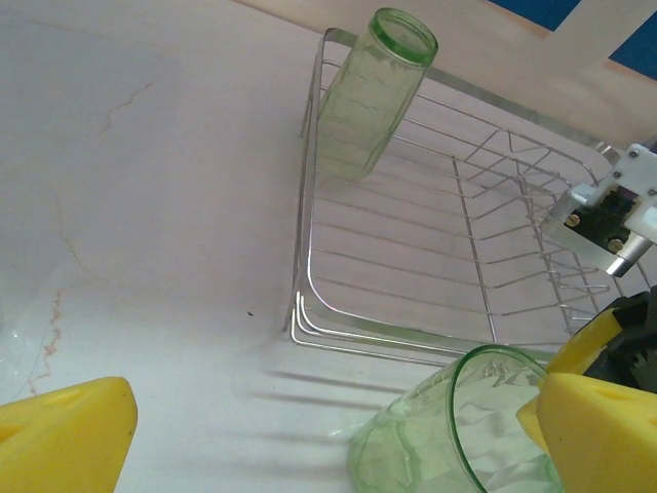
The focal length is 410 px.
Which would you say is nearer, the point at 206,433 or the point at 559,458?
the point at 559,458

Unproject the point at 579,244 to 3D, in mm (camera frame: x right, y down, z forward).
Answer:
(111, 0, 178)

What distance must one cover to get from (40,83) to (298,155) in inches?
9.63

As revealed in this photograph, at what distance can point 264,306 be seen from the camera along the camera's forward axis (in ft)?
1.074

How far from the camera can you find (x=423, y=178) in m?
0.500

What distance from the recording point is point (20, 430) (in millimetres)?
69

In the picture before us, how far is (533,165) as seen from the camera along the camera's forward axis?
57.3 cm

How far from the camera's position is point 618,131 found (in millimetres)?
812

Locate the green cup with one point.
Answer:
(461, 432)

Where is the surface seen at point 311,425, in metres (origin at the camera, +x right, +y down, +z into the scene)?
(-0.013, 0.130, 0.291)

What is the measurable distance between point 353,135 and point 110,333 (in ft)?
0.855

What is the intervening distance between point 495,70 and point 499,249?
372 mm

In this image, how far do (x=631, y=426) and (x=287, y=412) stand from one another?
254 millimetres

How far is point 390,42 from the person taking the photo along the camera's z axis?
1.023ft

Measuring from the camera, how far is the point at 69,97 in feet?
1.194

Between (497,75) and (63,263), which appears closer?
(63,263)

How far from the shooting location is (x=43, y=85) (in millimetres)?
360

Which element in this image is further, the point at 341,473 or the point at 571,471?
the point at 341,473
